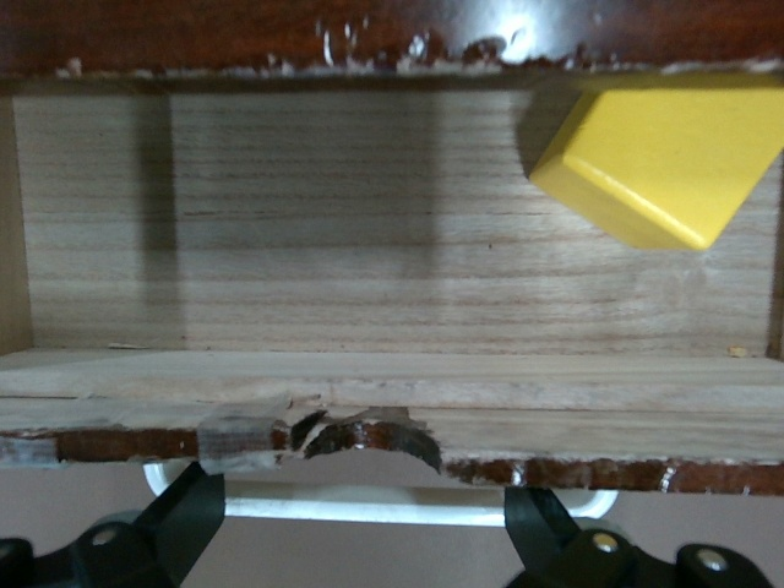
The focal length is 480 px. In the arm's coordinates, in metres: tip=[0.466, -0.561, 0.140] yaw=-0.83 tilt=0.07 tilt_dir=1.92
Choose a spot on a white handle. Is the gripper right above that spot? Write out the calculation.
White handle: pixel (381, 502)
Spot straight below the gripper: (375, 444)
Offset right in the image ≈ 0.004 m
Offset up in the image ≈ -0.015 m
Image right, in the arm's axes = (cos(yaw), sin(yaw)) = (cos(-0.83), sin(-0.83)) = (0.675, -0.738)
Image up, in the arm's axes = (-sin(yaw), cos(yaw)) = (0.738, 0.675)
Move = offset right × image right + offset up × image up = 0.004 × (0.675, -0.738) + (-0.015) × (0.738, 0.675) = (-0.008, -0.013) m
Goal = tip + move = (0.466, -0.561) + (-0.008, -0.013) = (0.458, -0.574) m
Length of the move = √((-0.008)² + (-0.013)²) = 0.015 m
Lined up (within 0.02 m)? 0.015 < 0.02, so yes
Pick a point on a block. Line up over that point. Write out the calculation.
Block: pixel (655, 159)
Spot straight below the gripper: (375, 444)
Offset right in the image ≈ 0.090 m
Offset up in the image ≈ 0.102 m
Image right, in the arm's axes = (cos(yaw), sin(yaw)) = (cos(-0.83), sin(-0.83)) = (0.675, -0.738)
Image up, in the arm's axes = (-sin(yaw), cos(yaw)) = (0.738, 0.675)
Move = offset right × image right + offset up × image up = 0.090 × (0.675, -0.738) + 0.102 × (0.738, 0.675) = (0.136, 0.002) m
Goal = tip + move = (0.466, -0.561) + (0.136, 0.002) = (0.602, -0.559) m
Length of the move = √(0.136² + 0.002²) = 0.136 m
Lined up to begin with (within 0.02 m)? 0.136 ≥ 0.02, so no
